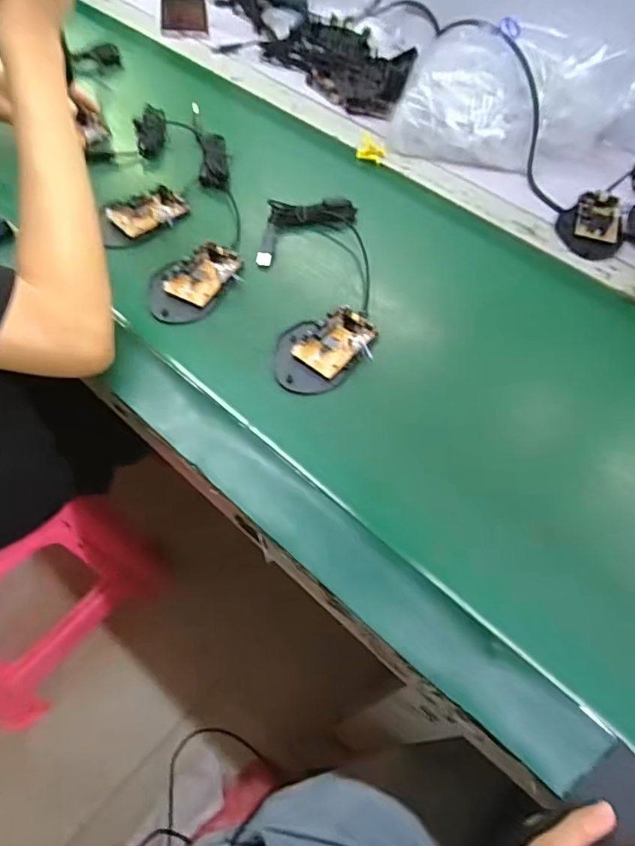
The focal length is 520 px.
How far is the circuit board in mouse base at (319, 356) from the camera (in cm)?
47.5
